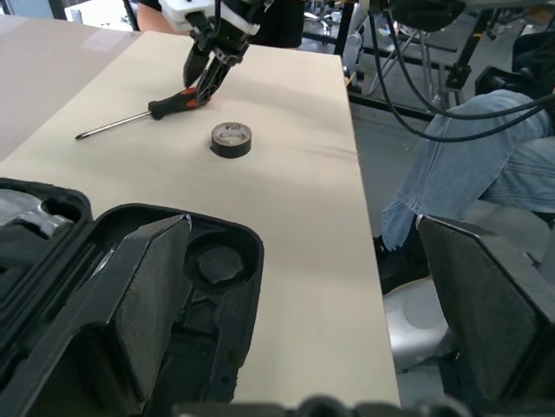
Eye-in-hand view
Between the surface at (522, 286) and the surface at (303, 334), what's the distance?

~20.3 centimeters

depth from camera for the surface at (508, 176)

~77.0 centimeters

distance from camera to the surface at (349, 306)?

~27.0 centimeters

